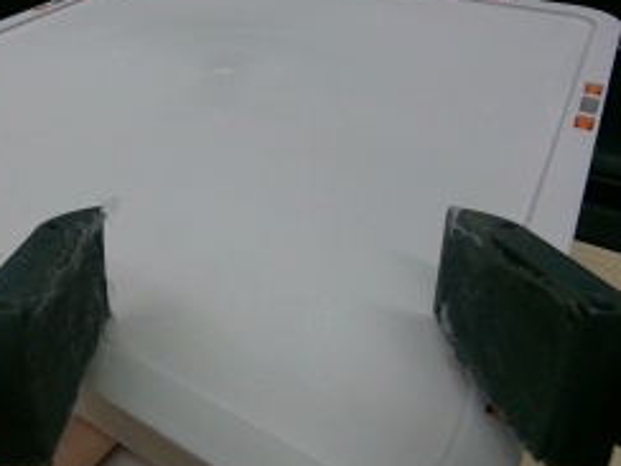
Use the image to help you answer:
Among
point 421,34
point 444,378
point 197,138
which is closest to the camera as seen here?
point 444,378

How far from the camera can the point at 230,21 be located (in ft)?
0.793

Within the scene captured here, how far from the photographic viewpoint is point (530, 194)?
5.56 inches

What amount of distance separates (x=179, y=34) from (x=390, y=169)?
0.126 meters

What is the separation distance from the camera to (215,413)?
0.079 meters

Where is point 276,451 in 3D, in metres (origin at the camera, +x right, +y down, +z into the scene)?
(-0.005, 0.029, 0.075)

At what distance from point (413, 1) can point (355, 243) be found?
18.8 cm

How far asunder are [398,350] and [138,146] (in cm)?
10.3

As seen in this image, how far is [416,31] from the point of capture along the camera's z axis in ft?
0.775

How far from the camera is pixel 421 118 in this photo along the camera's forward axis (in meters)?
0.181

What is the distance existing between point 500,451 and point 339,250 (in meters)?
0.048

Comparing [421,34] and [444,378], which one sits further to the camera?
[421,34]

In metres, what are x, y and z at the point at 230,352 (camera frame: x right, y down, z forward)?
(-0.013, 0.020, 0.091)

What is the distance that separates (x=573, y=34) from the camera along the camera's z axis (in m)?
0.248

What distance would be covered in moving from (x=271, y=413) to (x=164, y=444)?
1.6cm

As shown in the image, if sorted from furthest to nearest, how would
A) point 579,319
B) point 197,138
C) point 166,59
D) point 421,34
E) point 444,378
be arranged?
point 421,34, point 166,59, point 197,138, point 444,378, point 579,319

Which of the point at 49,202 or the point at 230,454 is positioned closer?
the point at 230,454

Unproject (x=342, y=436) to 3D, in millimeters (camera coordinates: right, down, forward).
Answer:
(4, 29, 81)

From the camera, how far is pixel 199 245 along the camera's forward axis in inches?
4.54

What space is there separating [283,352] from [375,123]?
104 mm

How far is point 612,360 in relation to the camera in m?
0.071

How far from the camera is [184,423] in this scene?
0.078 meters

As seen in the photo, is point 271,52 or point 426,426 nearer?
point 426,426
